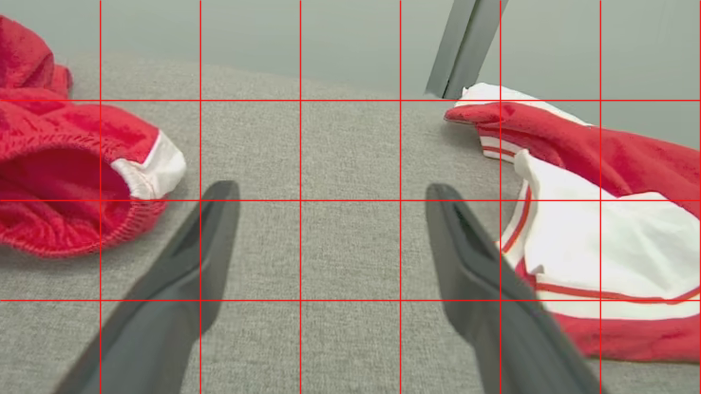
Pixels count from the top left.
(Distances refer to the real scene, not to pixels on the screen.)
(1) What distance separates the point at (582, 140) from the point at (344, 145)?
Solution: Roughly 158 millimetres
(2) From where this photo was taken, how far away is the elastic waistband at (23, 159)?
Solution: Roughly 196 millimetres
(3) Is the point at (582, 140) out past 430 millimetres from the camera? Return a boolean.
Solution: False
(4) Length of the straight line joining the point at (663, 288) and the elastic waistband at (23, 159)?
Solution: Roughly 327 millimetres
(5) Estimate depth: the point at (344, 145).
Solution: Roughly 323 millimetres
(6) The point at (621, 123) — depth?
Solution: Roughly 800 millimetres
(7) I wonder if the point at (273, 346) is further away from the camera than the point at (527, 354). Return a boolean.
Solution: True
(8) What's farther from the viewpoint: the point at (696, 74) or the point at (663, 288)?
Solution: The point at (696, 74)
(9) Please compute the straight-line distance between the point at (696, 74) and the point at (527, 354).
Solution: Roughly 892 millimetres
